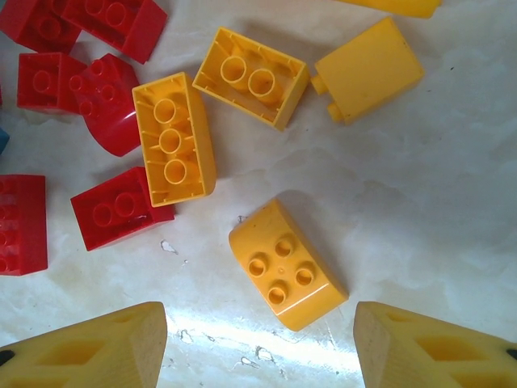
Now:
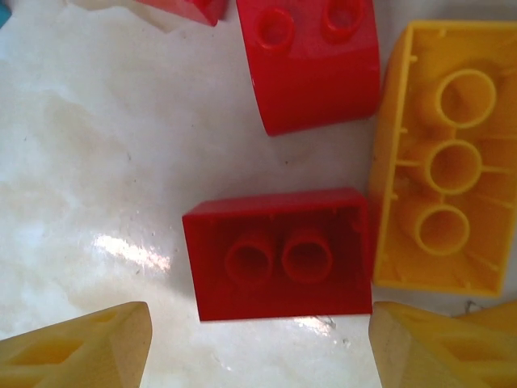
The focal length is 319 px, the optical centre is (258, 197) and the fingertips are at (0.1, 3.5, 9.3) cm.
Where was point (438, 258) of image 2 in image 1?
[177, 185]
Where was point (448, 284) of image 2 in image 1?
[184, 196]
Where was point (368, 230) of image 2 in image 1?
[143, 181]
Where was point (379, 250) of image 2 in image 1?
[149, 190]
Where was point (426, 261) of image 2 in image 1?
[173, 188]
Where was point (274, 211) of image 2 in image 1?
[108, 185]
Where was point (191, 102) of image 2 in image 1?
[85, 151]
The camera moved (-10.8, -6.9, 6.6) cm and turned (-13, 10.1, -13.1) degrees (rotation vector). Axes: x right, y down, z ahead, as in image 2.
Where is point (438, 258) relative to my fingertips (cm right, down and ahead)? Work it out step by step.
Same point in image 1: (177, 185)
Lens distortion: small
With the camera's turn undone = (177, 185) rotated by (13, -10.1, 13.1) degrees = (123, 80)
Parallax in x = 123 - 438 = -315 px
Pixels from centre = 123 - 258 = -135 px
Depth = (focal length * move right - pixels from centre * move ahead) / parallax = (319 * (-10.8) - (-135) * 6.6) / (-315) = (-3445.2 - (-891)) / (-315) = -2554.2 / (-315) = 8.1 cm
Right of the camera = (x - centre x) * depth / focal length = (438 - 258) * 8.1 / 319 = 4.6 cm
Down from the camera = (y - centre y) * depth / focal length = (258 - 197) * 8.1 / 319 = 1.5 cm
From the fingertips = (right, down, depth) - fingertips = (4.6, 1.5, 8.1) - (0.1, 3.5, 9.3) = (4.5, -2.0, -1.2) cm
Would the fingertips close on that exact spot? no
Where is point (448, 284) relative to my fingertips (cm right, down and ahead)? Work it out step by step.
Same point in image 1: (184, 196)
Lens distortion: small
With the camera's turn undone = (184, 196) rotated by (13, -10.1, 13.1) degrees = (129, 95)
Parallax in x = 129 - 448 = -319 px
Pixels from centre = 129 - 258 = -129 px
Depth = (focal length * move right - pixels from centre * move ahead) / parallax = (319 * (-10.8) - (-129) * 6.6) / (-319) = (-3445.2 - (-851.4)) / (-319) = -2593.8 / (-319) = 8.1 cm
Right of the camera = (x - centre x) * depth / focal length = (448 - 258) * 8.1 / 319 = 4.8 cm
Down from the camera = (y - centre y) * depth / focal length = (284 - 197) * 8.1 / 319 = 2.2 cm
From the fingertips = (right, down, depth) - fingertips = (4.8, 2.2, 8.1) - (0.1, 3.5, 9.3) = (4.7, -1.3, -1.2) cm
Would the fingertips close on that exact spot? maybe
